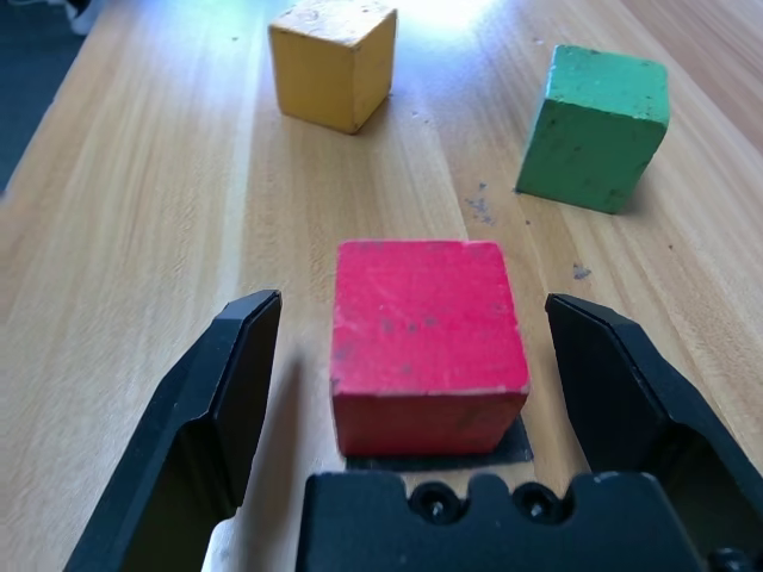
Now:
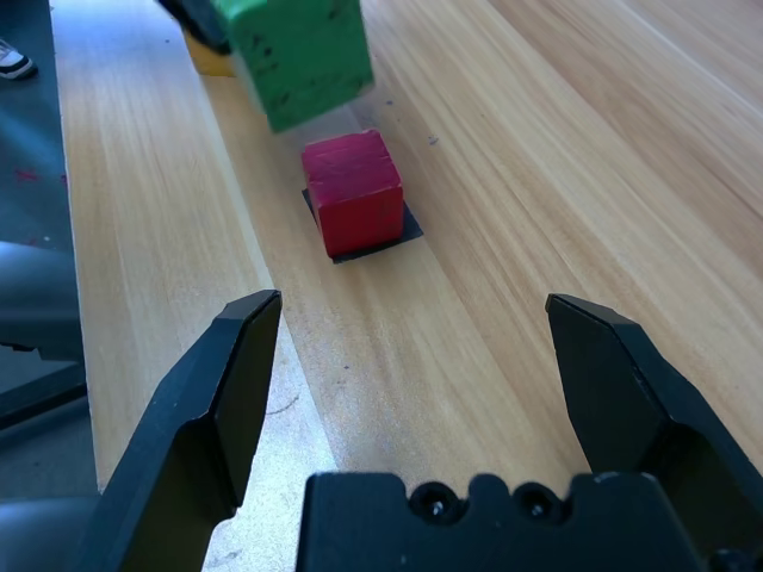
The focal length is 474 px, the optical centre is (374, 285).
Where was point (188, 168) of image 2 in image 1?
[175, 215]
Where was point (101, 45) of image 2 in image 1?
[154, 28]
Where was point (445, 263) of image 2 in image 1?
hidden
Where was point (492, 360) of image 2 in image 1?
out of view
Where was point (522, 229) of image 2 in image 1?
hidden
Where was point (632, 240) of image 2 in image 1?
out of view
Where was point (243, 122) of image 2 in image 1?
[285, 165]
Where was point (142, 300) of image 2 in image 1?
out of view
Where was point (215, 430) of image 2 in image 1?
on the gripper
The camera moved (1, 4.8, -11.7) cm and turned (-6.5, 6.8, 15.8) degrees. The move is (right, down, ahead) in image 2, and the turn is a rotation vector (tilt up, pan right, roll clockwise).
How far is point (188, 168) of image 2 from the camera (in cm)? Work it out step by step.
Match in image 1: (175, 215)
Lens distortion: small
Without the rotation = (175, 215) rotated by (6.5, -6.8, -15.8) degrees = (81, 224)
Disparity in x = 81 − 188 = -107 px
Pixels from centre = 81 − 374 = -293 px
Depth = (focal length × move right − pixels from centre × move ahead) / disparity = (474 × 1 − (-293) × (-11.7)) / (-107) = (474 − 3428.1) / (-107) = -2954.1 / (-107) = 27.6 cm
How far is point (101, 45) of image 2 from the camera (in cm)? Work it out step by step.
Match in image 1: (154, 28)
Lens distortion: small
Without the rotation = (154, 28) rotated by (6.5, -6.8, -15.8) degrees = (-17, 21)
Disparity in x = -17 − 101 = -118 px
Pixels from centre = -17 − 374 = -391 px
Depth = (focal length × move right − pixels from centre × move ahead) / disparity = (474 × 1 − (-391) × (-11.7)) / (-118) = (474 − 4574.7) / (-118) = -4100.7 / (-118) = 34.8 cm
